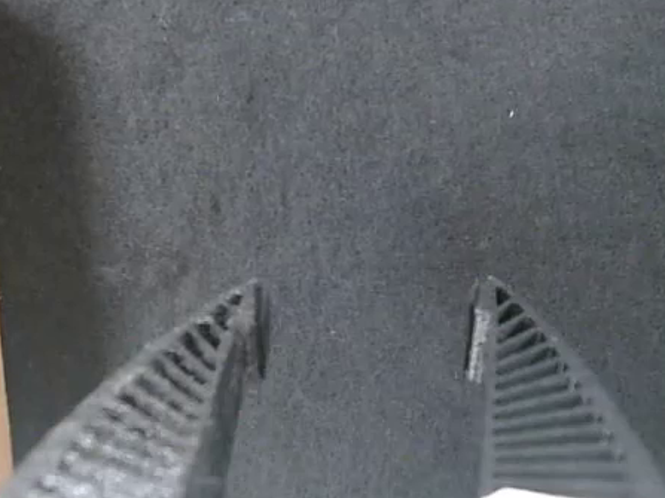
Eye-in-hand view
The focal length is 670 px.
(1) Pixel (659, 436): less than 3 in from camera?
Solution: No
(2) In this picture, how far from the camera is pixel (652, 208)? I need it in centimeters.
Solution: 18.4 cm
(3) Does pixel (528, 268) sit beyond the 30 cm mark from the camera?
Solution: No
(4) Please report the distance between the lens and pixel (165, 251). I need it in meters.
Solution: 0.191 m
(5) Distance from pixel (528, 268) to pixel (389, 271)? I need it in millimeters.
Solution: 38 mm
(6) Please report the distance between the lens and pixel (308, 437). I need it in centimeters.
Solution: 18.4 cm
